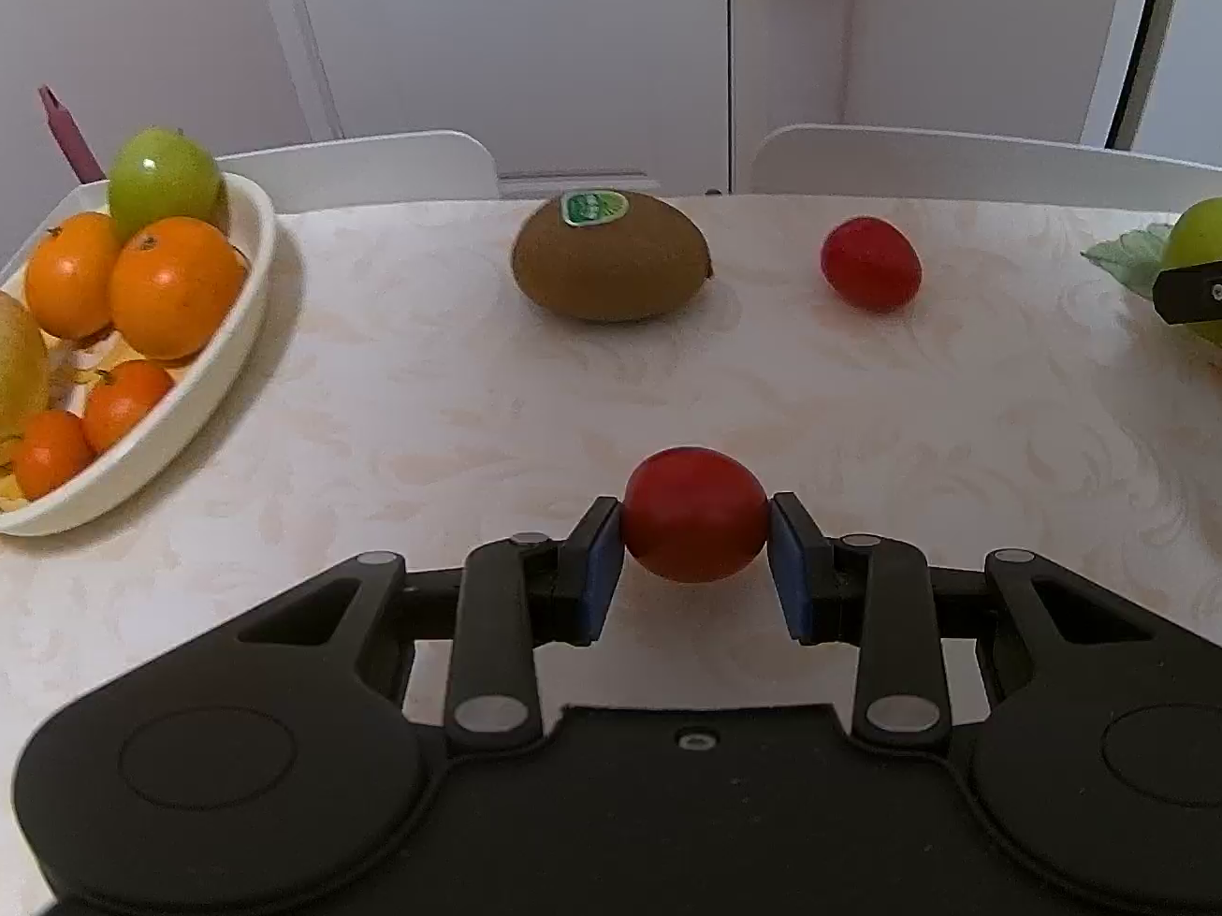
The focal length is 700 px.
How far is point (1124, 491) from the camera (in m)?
0.176
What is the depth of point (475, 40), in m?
1.039
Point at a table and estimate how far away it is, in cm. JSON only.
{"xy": [426, 417], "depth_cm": 20.2}
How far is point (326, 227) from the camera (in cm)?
26.9
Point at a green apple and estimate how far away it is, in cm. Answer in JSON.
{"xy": [163, 182], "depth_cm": 21.0}
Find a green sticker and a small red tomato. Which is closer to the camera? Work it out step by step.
Green sticker: at (594, 209), depth ≈ 21.2 cm
Small red tomato: at (696, 512), depth ≈ 13.2 cm
Comparison: 13.2 < 21.2
Closer: small red tomato
